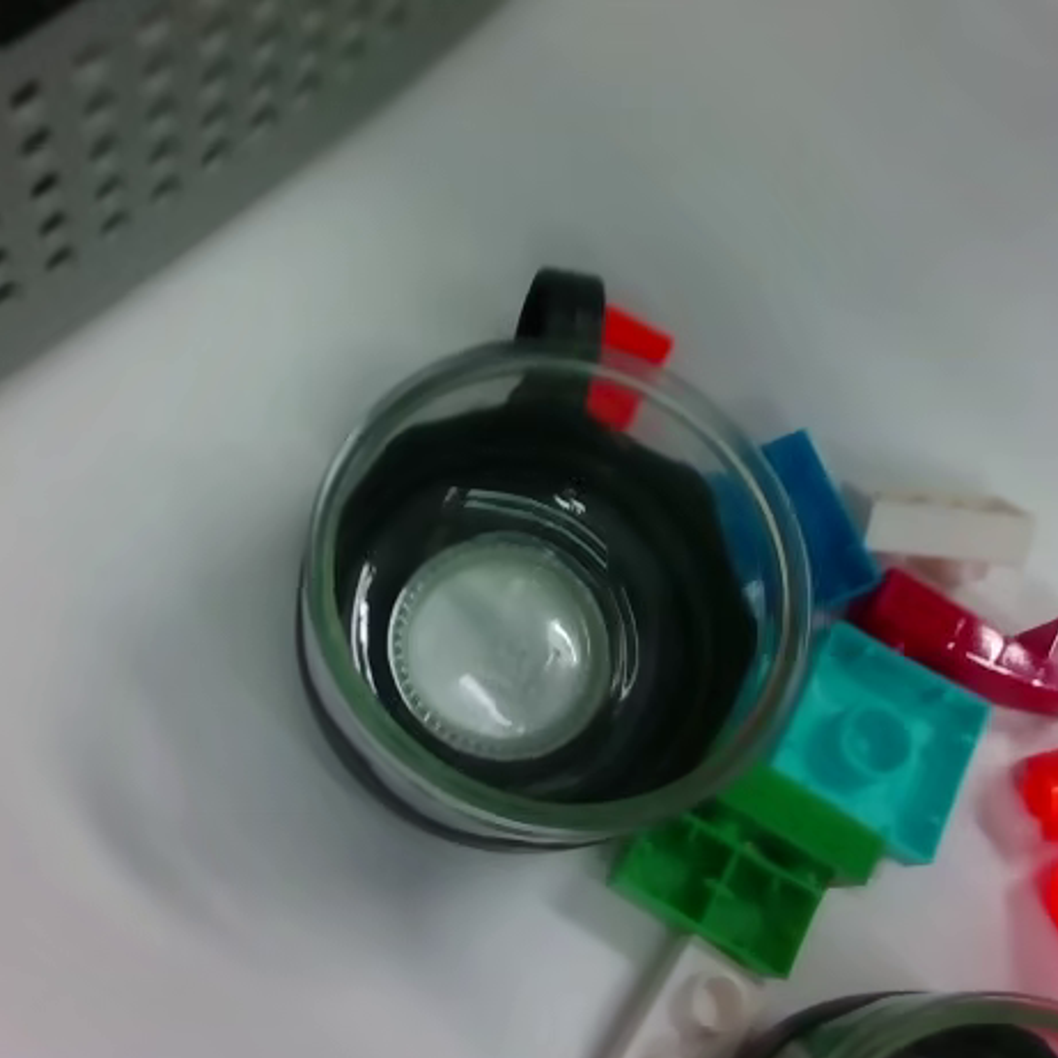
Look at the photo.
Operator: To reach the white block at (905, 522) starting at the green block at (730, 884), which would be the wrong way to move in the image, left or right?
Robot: Left
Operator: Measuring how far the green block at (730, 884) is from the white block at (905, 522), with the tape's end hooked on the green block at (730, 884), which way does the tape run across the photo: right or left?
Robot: Right
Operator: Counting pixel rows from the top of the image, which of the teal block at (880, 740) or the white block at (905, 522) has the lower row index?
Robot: The white block
